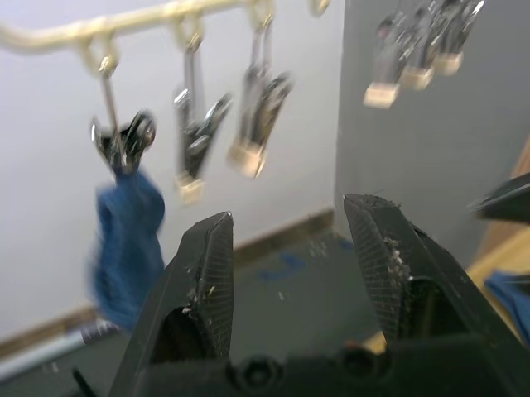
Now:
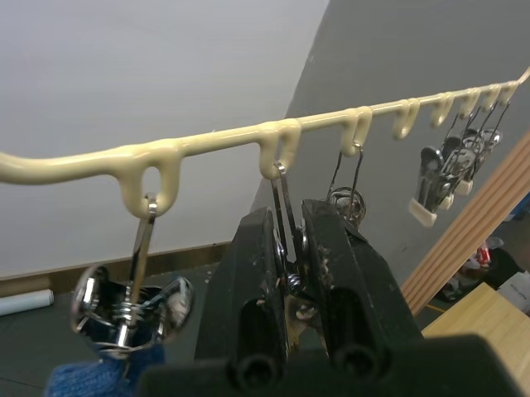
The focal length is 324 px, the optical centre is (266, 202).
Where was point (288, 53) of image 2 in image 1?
[323, 12]
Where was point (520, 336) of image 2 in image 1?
out of view
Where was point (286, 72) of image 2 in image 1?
[327, 31]
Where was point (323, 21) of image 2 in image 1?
out of view
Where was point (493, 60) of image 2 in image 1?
out of view
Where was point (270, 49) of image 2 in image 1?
[304, 15]
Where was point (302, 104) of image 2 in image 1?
[353, 57]
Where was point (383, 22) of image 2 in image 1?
out of view
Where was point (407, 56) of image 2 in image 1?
out of view
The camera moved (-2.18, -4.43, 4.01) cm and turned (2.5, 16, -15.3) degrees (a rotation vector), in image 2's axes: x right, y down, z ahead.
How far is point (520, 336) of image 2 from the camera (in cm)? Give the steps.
Same point in image 1: out of view, so can't triangulate
Estimated depth ≈ 48.8 cm
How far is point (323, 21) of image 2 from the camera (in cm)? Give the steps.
Same point in image 1: out of view, so can't triangulate
Estimated depth ≈ 80.0 cm
